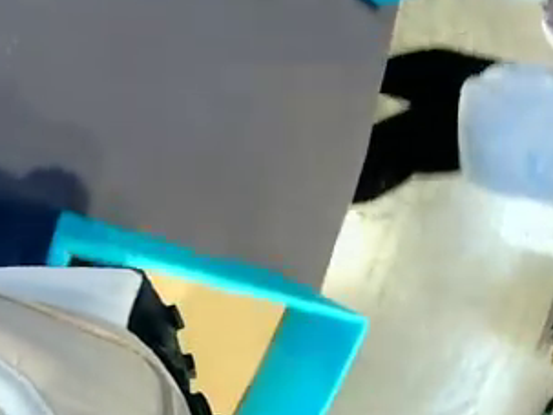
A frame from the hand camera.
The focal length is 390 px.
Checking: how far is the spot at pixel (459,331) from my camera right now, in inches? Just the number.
90.5
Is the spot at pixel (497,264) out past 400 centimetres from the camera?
no
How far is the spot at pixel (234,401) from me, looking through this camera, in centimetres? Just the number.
46.9
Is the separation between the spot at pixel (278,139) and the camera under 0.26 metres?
no
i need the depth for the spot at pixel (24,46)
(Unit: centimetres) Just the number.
29.4
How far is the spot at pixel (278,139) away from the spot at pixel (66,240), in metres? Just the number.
0.285
